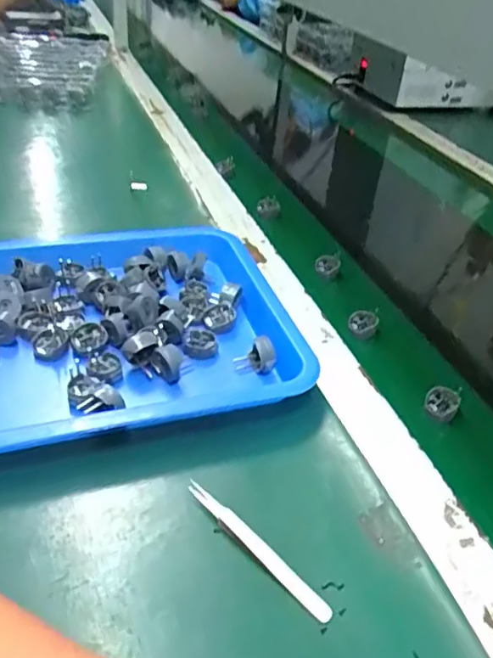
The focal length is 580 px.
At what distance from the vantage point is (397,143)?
1.196 m

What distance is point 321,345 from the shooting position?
1.695 feet

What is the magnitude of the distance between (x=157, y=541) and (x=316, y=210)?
116.4cm

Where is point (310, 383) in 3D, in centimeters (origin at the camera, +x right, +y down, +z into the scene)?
(4.7, 4.0, 42.6)

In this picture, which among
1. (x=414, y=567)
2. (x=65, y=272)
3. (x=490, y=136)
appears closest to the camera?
(x=414, y=567)

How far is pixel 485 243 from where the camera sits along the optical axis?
4.186ft

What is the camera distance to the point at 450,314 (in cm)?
143.3

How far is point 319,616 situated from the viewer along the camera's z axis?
1.035ft

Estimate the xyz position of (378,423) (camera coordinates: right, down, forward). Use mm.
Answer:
(102, 73, 444)

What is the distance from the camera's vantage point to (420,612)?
319mm

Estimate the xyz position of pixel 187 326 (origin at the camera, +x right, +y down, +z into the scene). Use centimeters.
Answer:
(-5.1, -0.2, 49.8)

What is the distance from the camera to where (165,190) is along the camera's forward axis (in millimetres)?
798

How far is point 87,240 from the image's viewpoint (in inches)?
22.85

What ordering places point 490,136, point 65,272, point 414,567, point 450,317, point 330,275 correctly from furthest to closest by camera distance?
1. point 450,317
2. point 490,136
3. point 330,275
4. point 65,272
5. point 414,567

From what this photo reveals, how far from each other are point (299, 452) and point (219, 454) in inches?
2.25

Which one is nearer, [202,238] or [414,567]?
[414,567]

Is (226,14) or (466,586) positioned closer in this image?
(466,586)

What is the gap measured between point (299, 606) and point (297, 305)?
306mm

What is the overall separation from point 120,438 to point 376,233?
105.4 centimetres

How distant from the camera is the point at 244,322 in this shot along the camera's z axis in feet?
1.758

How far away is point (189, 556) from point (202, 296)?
0.851 ft

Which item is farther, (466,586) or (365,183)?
(365,183)

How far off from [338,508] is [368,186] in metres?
1.042
